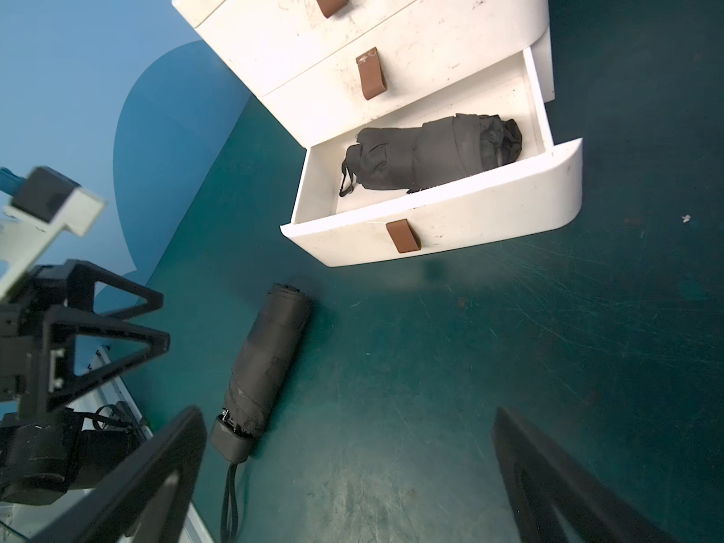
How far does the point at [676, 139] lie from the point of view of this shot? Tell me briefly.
24.9 centimeters, roughly.

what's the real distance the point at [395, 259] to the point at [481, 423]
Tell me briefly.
Around 16.3 centimeters, point to point.

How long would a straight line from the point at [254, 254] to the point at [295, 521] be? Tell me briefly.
The distance is about 33.5 centimeters.

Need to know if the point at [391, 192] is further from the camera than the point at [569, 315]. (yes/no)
yes

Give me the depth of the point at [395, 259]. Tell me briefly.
That's 33.9 centimeters.

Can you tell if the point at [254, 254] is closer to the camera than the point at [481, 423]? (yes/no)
no

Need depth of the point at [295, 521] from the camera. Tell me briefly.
The point at [295, 521] sits about 28.3 centimeters away.

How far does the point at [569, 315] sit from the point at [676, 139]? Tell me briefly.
Best guess: 15.5 centimeters.

